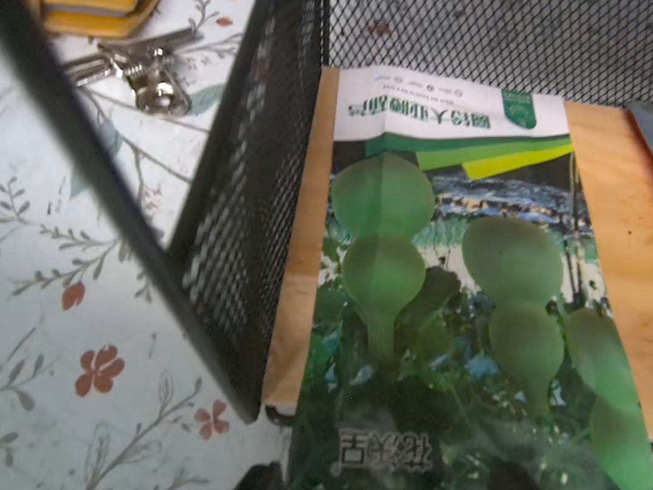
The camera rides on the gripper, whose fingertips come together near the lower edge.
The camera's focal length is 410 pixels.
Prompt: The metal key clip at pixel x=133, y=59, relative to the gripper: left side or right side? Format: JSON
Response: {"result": "left"}

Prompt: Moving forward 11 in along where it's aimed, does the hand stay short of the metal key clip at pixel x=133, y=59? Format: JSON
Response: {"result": false}

